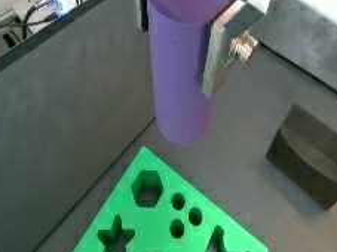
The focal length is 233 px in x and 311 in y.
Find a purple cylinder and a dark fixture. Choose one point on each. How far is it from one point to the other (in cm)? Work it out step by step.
Purple cylinder: at (180, 52), depth ≈ 12.8 cm
Dark fixture: at (313, 153), depth ≈ 45.1 cm
Gap across the image ≈ 30.2 cm
Depth gap = 45.1 - 12.8 = 32.3 cm
Total distance = √(gap across the image² + depth gap²) = √(30.2² + 32.3²) = 44.2 cm
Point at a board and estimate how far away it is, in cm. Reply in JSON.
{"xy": [140, 163], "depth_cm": 39.9}
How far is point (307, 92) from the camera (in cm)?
53.8
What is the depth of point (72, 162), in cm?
40.8
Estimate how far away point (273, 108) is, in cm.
51.5
